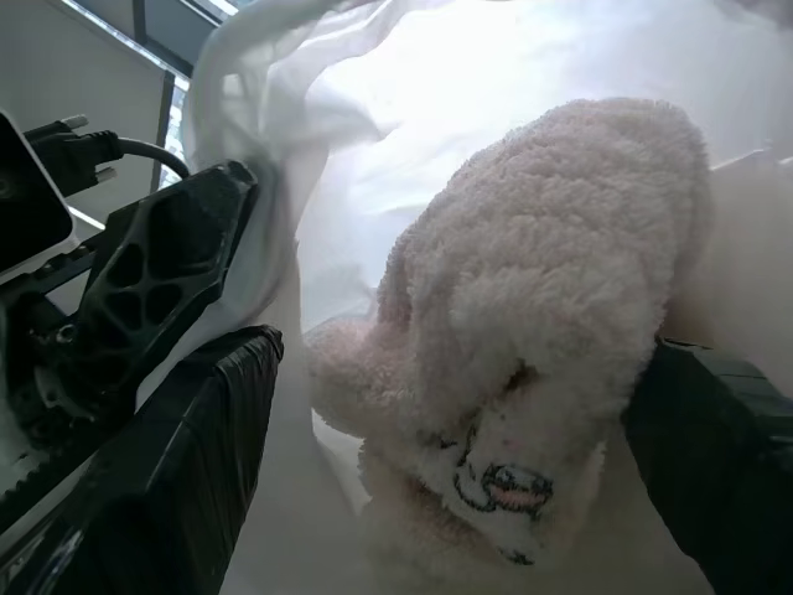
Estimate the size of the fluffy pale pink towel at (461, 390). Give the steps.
Actual span ≈ 9.8 cm
Edges: (394, 549), (584, 100)
Span in the image = sqrt((584 - 394)^2 + (549 - 100)^2) = 488 px
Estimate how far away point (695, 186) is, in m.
0.081
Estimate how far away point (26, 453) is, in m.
0.105
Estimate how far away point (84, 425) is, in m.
0.106
